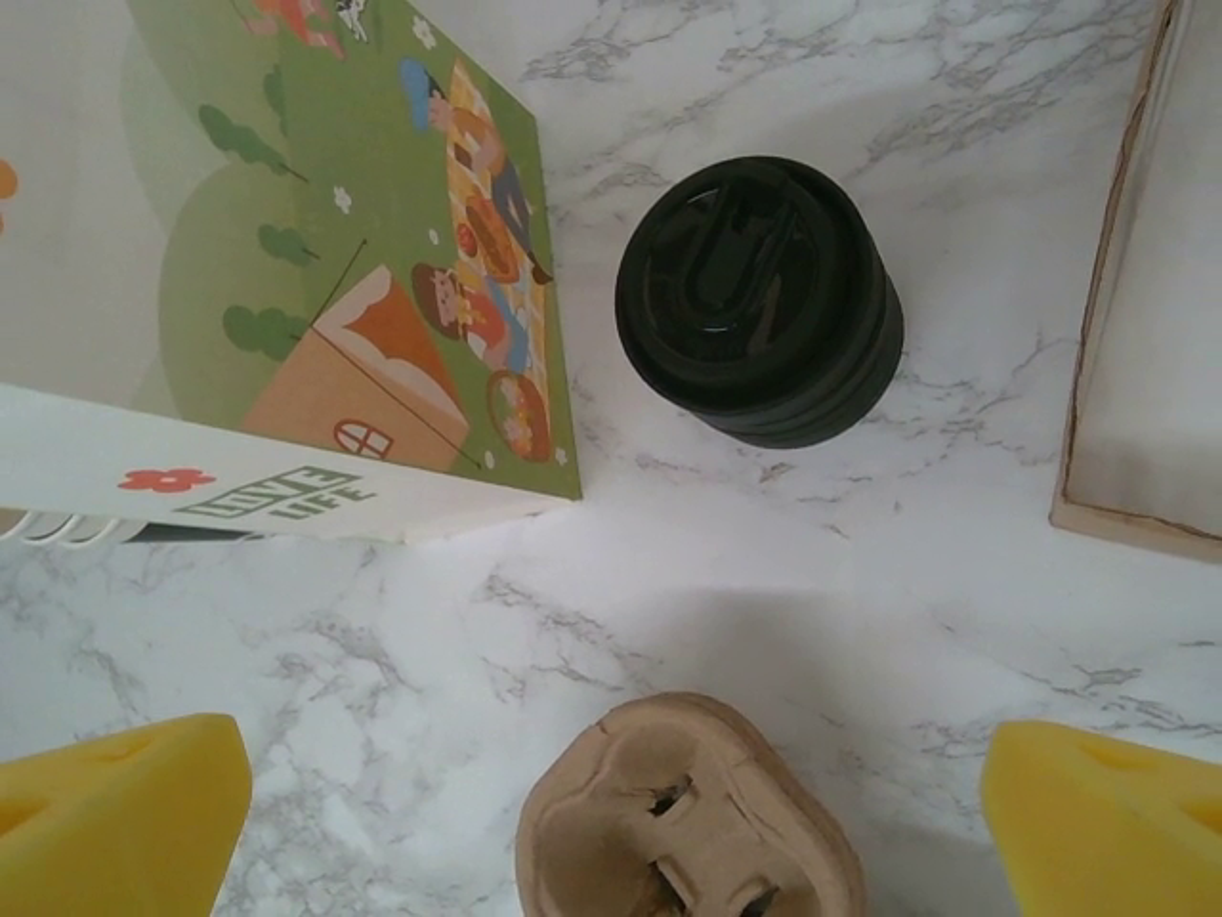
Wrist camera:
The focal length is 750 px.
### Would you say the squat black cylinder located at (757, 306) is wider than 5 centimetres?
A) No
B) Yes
B

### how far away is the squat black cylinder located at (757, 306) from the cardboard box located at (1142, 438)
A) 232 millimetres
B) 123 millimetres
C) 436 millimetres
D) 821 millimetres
B

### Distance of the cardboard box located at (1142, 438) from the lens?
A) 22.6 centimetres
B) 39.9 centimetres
A

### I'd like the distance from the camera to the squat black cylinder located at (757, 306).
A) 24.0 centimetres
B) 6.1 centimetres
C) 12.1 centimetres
A

